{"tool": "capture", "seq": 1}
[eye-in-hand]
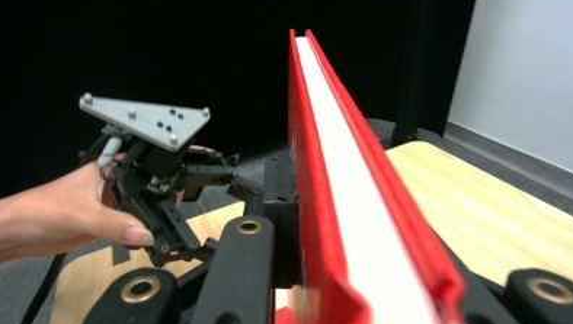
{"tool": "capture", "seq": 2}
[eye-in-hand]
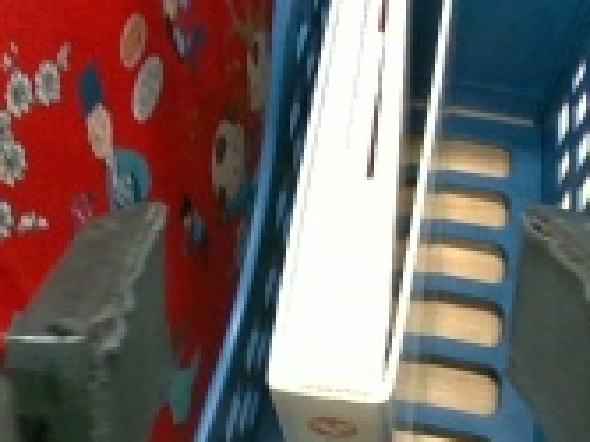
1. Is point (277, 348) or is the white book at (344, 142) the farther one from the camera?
the white book at (344, 142)
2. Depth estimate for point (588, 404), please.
8.1 cm
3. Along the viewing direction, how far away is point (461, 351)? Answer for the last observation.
24.2 cm
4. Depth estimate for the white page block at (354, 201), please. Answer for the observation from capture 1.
6.1 cm
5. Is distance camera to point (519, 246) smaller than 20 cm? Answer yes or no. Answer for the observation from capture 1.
no
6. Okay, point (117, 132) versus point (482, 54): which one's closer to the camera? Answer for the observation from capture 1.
point (117, 132)
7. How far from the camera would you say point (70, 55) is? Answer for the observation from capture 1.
101.2 cm
